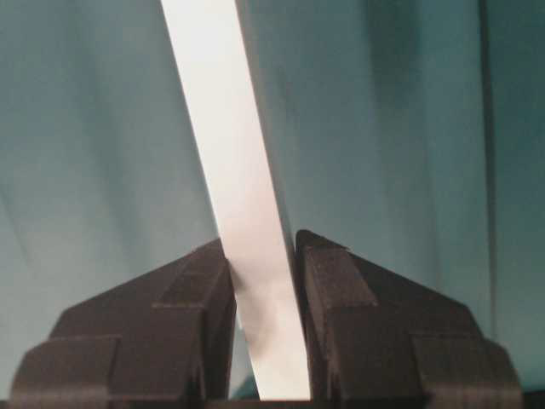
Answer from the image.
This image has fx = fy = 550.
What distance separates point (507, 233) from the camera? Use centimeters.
39.3 cm

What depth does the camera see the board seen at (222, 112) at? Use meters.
0.122 m

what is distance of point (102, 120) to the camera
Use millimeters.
369 mm

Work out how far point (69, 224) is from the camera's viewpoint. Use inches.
15.5 in

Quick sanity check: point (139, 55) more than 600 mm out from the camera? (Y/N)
N

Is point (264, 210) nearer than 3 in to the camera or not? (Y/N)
N

